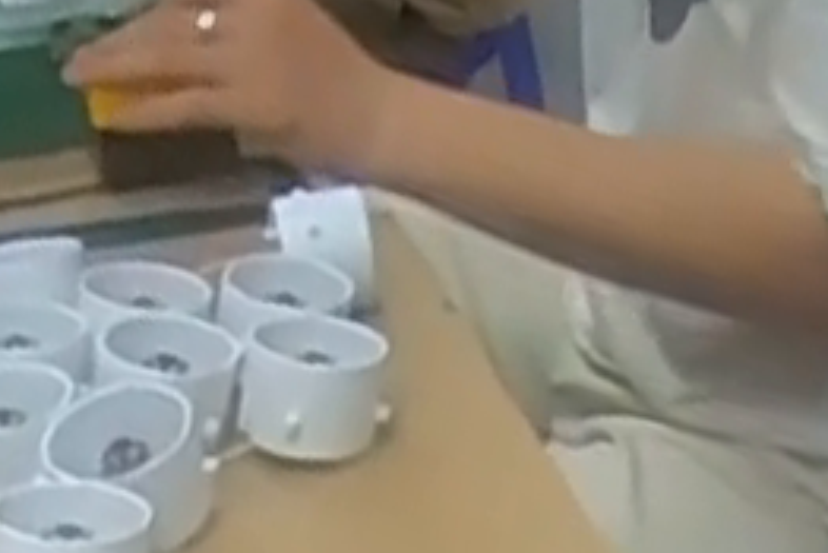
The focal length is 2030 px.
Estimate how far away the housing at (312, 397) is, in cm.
73.8
